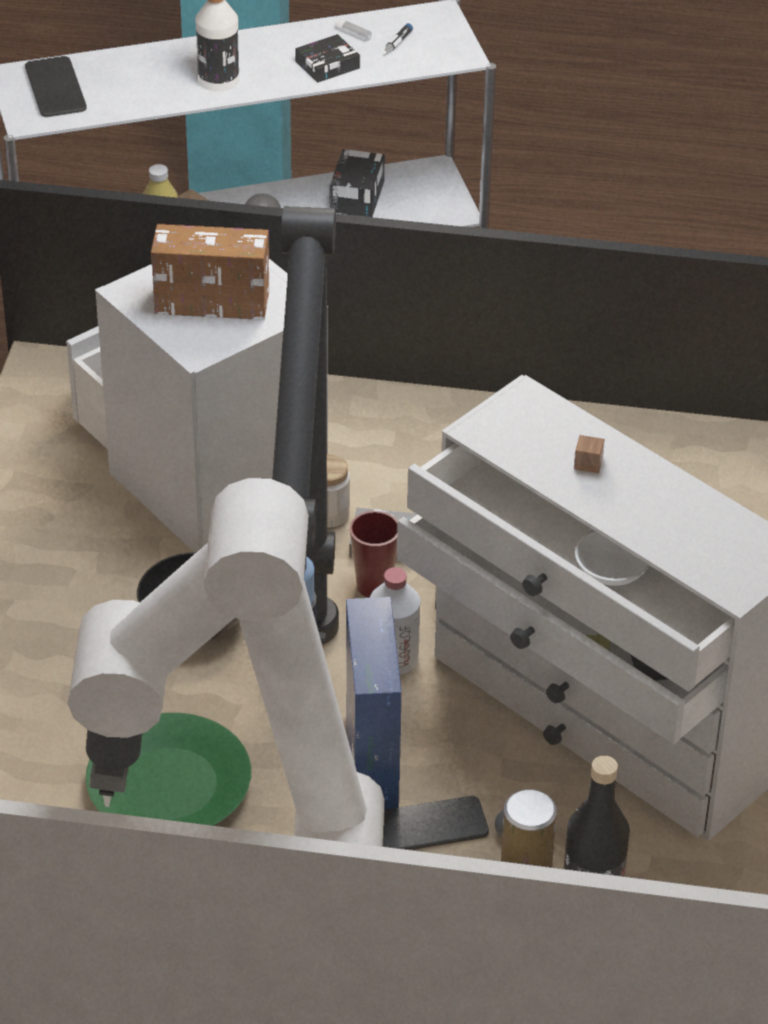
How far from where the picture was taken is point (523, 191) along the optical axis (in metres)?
5.887

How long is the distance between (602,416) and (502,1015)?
45.44 inches

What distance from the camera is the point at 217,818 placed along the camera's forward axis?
3560 mm

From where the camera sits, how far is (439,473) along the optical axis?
3540mm

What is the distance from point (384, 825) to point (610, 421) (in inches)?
34.59

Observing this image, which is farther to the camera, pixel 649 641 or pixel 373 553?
pixel 373 553

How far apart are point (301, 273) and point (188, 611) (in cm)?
48.9

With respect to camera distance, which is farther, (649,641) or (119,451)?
(119,451)

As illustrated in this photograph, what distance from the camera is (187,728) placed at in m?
3.682

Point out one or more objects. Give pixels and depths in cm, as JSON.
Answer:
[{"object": "box", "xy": [210, 272], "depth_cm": 374.5}, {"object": "bowl", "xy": [607, 560], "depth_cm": 346.6}]

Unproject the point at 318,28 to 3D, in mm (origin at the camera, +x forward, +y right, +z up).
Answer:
(4597, -109, 806)

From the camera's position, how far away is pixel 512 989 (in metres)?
3.287

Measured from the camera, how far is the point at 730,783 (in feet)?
11.573

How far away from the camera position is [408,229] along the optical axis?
4032 millimetres

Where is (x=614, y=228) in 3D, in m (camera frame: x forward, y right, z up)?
(5.795, 0.484, 0.596)

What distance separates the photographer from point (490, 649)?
368.6 cm

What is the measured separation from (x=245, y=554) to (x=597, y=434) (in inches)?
27.31
